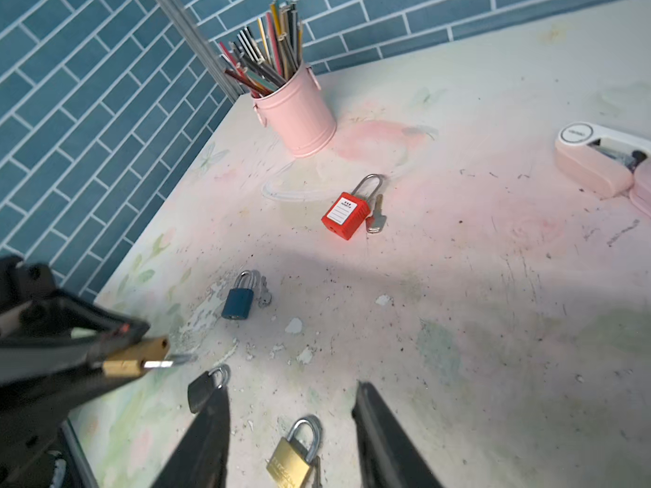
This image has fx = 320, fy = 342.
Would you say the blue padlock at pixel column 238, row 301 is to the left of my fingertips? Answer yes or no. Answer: yes
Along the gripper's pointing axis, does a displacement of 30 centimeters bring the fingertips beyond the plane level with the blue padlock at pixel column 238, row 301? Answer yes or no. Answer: yes
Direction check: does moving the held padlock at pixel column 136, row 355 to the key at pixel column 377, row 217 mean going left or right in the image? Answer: right
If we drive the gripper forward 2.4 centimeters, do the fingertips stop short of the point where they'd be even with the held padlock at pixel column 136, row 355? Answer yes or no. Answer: yes
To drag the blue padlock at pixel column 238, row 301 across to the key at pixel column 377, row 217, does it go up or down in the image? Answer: up
